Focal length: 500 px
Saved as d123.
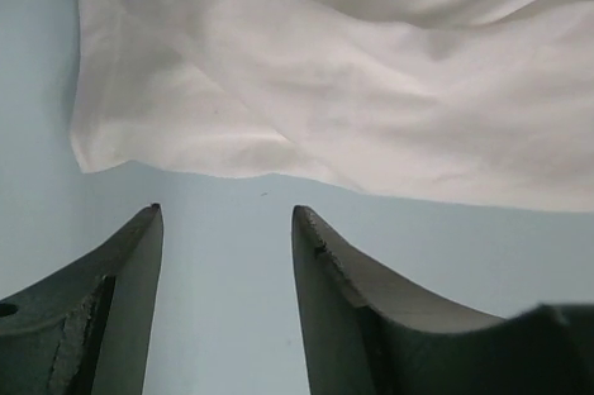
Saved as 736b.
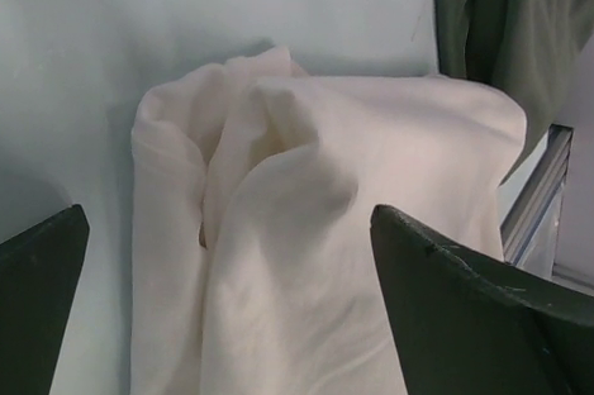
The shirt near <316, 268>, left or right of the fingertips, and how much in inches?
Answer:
1.2 inches right.
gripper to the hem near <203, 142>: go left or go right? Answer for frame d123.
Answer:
Left.
